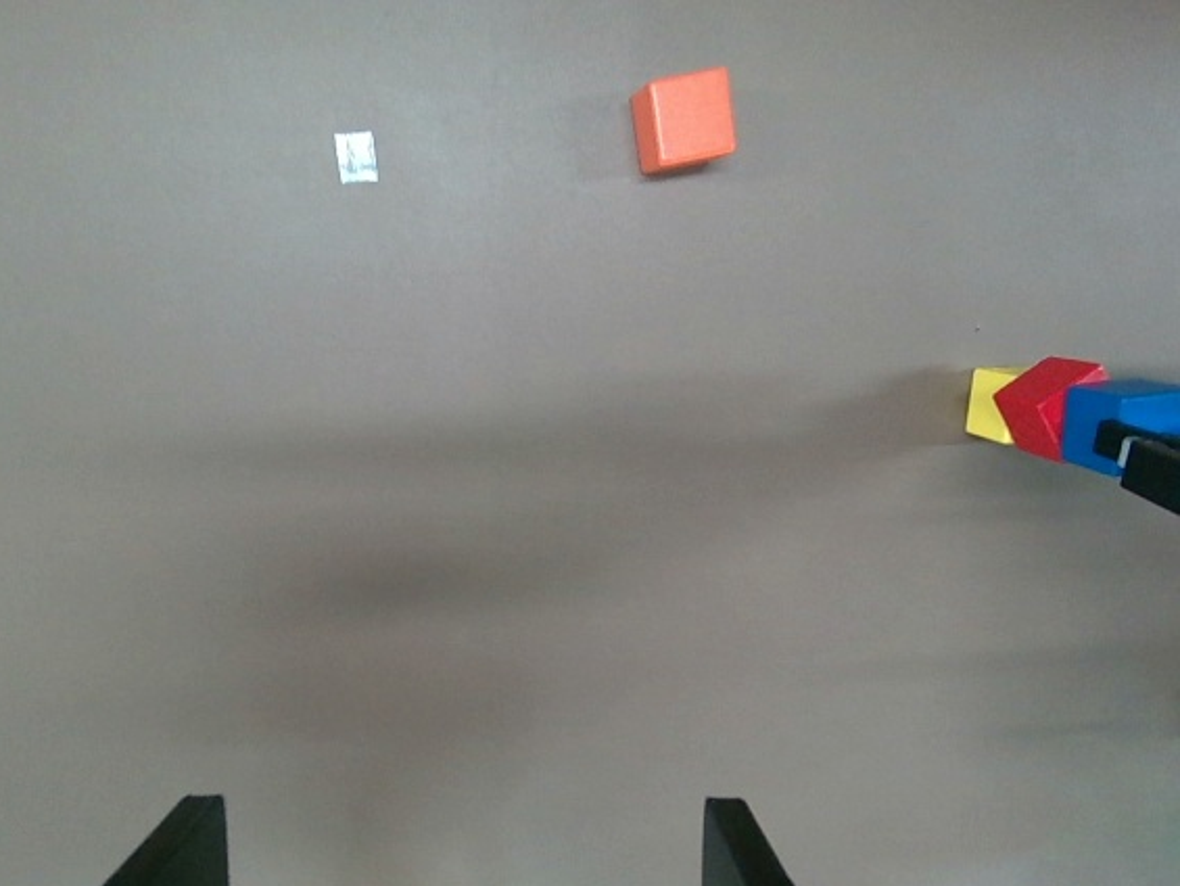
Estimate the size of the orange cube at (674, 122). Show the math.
Actual size ≈ 6.0 cm
Endpoints: (636, 130), (732, 111)
Apparent size = √((732 - 636)² + (130 - 111)²) = 98 px
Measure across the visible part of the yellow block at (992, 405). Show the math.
Actual size ≈ 5.0 cm
Endpoints: (987, 437), (998, 369)
Apparent size = √((998 - 987)² + (437 - 369)²) = 69 px
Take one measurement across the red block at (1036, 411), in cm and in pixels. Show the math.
Actual size ≈ 6.4 cm
Endpoints: (1017, 446), (1066, 359)
Apparent size = √((1066 - 1017)² + (446 - 359)²) = 100 px
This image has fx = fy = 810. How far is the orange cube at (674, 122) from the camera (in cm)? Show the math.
Distance = focal length · actual size / apparent size = 810 · 6.0 / 98 = 49.6 cm
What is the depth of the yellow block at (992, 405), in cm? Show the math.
Distance = focal length · actual size / apparent size = 810 · 5.0 / 69 = 58.7 cm
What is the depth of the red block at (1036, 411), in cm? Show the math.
Distance = focal length · actual size / apparent size = 810 · 6.4 / 100 = 51.8 cm
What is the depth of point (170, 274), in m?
0.536
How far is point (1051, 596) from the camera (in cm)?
67.4
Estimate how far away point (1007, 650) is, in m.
0.685
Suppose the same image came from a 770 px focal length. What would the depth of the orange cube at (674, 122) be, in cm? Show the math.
Distance = focal length · actual size / apparent size = 770 · 6.0 / 98 = 47.1 cm
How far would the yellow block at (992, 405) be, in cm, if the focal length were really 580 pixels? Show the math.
Distance = focal length · actual size / apparent size = 580 · 5.0 / 69 = 42.0 cm
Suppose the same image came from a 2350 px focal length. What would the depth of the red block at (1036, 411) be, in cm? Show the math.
Distance = focal length · actual size / apparent size = 2350 · 6.4 / 100 = 150.4 cm
